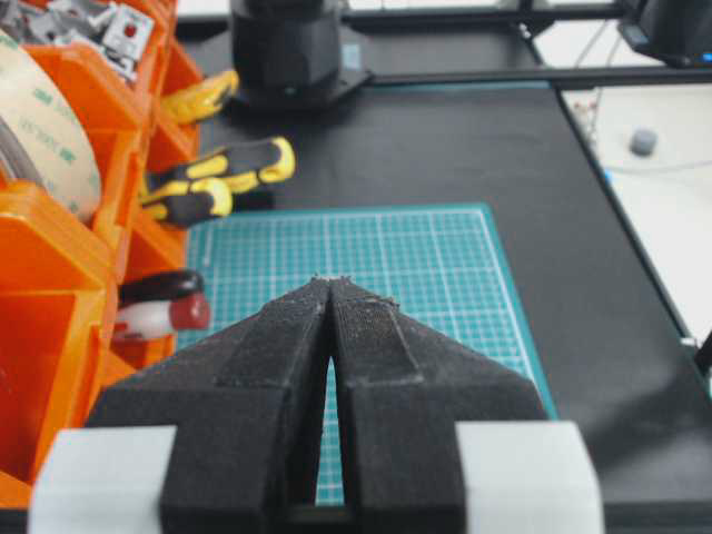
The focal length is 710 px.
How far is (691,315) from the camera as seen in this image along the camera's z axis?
1.899 ft

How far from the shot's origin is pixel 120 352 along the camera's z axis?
0.377 metres

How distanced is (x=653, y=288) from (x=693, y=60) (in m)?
0.390

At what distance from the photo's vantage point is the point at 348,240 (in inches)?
24.90

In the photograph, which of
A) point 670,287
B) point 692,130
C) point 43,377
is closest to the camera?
point 43,377

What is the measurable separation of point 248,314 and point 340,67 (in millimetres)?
353

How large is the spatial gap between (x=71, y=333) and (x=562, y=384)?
388mm

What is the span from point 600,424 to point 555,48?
0.692 metres

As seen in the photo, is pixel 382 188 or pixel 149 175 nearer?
pixel 149 175

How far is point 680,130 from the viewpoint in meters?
2.009

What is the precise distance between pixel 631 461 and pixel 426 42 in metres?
0.588

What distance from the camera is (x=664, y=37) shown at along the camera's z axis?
33.05 inches

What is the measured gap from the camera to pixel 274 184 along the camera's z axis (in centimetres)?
68.8

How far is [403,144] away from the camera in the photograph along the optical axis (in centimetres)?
73.8

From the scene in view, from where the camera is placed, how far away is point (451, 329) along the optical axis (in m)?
0.562

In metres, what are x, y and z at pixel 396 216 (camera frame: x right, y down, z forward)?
(0.050, -0.043, 0.657)

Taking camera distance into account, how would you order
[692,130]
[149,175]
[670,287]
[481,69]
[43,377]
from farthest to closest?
[692,130], [481,69], [670,287], [149,175], [43,377]

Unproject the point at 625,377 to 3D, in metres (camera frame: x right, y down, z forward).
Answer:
(0.214, 0.087, 0.535)

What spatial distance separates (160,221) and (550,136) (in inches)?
18.90

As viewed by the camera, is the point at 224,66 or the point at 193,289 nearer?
the point at 193,289

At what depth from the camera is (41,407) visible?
26.7 cm

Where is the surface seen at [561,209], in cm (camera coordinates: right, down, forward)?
(20.6, -5.0, 66.8)

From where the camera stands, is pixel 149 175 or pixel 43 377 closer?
pixel 43 377
